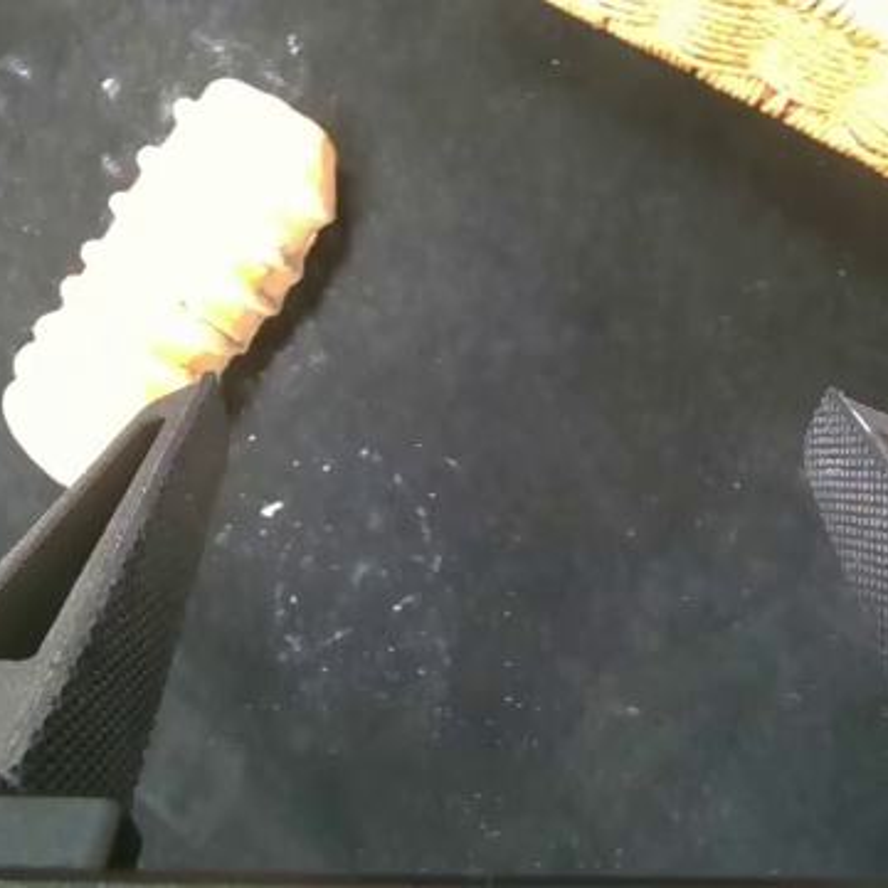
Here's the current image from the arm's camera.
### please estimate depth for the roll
263 mm

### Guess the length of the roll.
151 mm

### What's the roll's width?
67 mm

